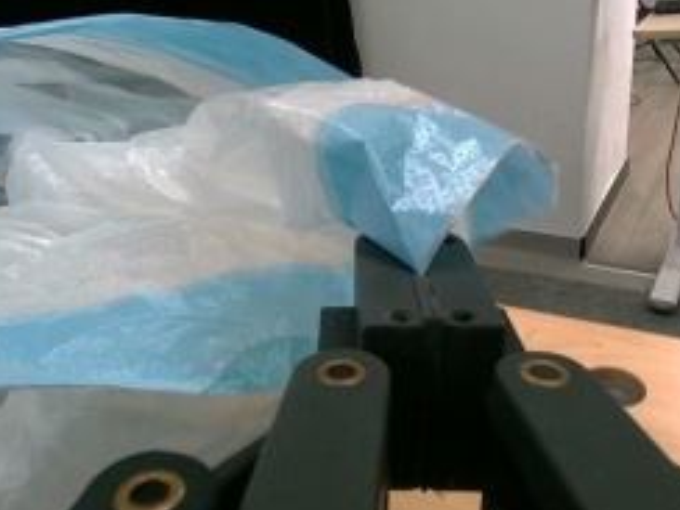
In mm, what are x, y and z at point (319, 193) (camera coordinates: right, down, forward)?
(-4, -13, 124)

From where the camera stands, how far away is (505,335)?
0.08 meters

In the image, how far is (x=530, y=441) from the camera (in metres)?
0.06

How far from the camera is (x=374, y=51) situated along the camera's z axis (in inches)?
74.42

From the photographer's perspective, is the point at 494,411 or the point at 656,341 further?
the point at 656,341

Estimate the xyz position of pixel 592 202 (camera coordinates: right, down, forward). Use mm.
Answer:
(791, -167, 1873)

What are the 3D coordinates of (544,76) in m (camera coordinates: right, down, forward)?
(0.577, -0.503, 1.677)

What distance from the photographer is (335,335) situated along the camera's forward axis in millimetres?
91

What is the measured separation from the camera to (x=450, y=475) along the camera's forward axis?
84 mm

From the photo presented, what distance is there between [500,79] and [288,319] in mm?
1755

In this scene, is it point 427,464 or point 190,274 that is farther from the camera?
point 190,274

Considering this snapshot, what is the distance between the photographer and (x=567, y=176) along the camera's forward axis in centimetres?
177.6

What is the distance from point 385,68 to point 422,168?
188.0cm

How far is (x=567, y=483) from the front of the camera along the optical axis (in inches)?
2.13

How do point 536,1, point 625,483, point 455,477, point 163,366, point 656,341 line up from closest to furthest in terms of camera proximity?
1. point 625,483
2. point 455,477
3. point 163,366
4. point 656,341
5. point 536,1

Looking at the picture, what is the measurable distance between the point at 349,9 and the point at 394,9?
14.2 centimetres

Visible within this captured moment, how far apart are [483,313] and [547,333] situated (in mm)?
498

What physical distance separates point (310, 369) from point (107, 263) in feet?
0.29

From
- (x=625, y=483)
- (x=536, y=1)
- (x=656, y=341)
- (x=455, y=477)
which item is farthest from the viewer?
(x=536, y=1)

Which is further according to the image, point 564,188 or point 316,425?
point 564,188

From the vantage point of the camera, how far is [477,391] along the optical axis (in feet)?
0.27

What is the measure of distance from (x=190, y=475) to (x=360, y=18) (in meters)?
1.96

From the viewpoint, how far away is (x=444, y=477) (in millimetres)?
85
